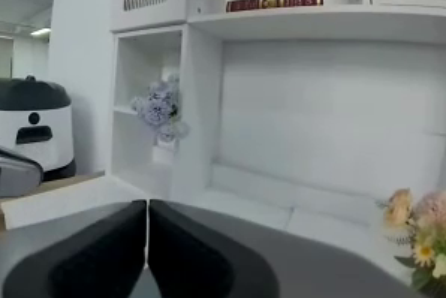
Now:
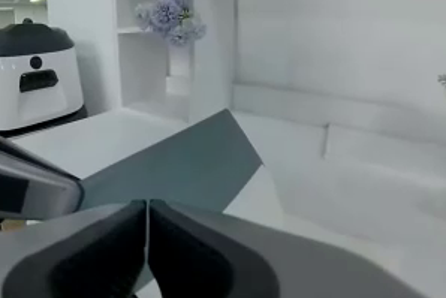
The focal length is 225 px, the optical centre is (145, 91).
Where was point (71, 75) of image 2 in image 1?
[65, 131]
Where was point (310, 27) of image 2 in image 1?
[285, 122]
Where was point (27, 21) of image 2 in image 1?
[30, 78]
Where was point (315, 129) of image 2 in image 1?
[281, 211]
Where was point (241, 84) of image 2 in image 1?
[220, 165]
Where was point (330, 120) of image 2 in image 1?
[295, 204]
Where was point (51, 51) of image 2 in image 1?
[49, 109]
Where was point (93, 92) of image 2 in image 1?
[84, 148]
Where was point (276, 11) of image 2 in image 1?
[256, 104]
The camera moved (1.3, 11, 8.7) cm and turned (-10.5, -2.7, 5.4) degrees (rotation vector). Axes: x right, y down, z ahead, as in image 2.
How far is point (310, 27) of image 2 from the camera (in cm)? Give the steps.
Match in image 1: (285, 122)
Lens distortion: too large to triangulate
Depth ~ 51.1 cm
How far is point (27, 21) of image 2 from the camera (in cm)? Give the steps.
Match in image 1: (30, 78)
Lens distortion: too large to triangulate
Depth ~ 89.6 cm
